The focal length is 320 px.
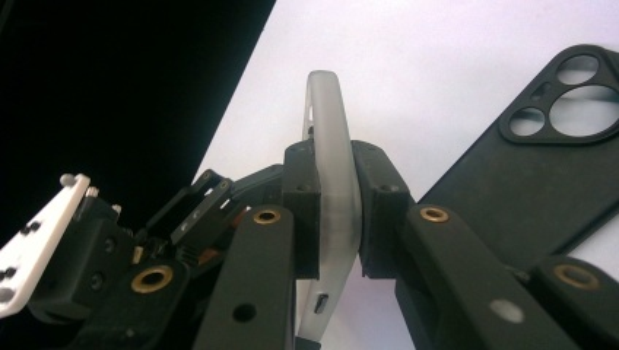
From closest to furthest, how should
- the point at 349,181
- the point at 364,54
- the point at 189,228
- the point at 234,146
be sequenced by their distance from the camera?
the point at 349,181
the point at 189,228
the point at 364,54
the point at 234,146

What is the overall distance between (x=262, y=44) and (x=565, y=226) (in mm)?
462

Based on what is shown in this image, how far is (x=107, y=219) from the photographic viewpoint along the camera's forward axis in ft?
0.527

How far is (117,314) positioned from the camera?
5.0cm

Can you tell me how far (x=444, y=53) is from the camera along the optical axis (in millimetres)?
251

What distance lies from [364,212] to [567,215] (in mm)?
134

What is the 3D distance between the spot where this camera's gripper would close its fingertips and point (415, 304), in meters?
0.050

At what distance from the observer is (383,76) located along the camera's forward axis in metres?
0.291

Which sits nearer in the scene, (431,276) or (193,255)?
(431,276)

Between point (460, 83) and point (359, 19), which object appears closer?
point (460, 83)

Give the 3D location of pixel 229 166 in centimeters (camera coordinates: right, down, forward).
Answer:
(-11.2, -1.1, 45.1)

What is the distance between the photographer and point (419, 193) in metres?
0.229

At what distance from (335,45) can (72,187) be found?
0.296 metres

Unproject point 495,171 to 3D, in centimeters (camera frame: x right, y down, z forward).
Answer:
(11.1, -0.2, 18.8)

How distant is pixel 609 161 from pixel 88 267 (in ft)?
0.827

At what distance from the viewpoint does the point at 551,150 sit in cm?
17.1

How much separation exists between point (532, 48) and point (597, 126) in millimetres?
68

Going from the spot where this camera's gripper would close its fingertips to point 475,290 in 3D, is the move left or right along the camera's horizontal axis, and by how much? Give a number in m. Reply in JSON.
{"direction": "right", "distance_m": 0.018}

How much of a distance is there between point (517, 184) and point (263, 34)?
1.473ft

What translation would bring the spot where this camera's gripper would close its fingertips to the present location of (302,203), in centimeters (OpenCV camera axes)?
(-1.0, 0.1, -3.4)

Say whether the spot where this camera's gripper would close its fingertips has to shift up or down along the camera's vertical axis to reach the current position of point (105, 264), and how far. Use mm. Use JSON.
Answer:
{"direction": "down", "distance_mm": 38}

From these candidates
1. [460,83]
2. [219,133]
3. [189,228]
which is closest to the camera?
[189,228]

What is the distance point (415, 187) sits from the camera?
233 mm

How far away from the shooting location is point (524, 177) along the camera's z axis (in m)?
0.176

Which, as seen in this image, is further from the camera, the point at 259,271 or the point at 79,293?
the point at 79,293

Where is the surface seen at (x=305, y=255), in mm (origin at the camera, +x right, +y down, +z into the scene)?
(-1, 21, 80)

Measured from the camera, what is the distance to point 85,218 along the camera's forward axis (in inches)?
6.12
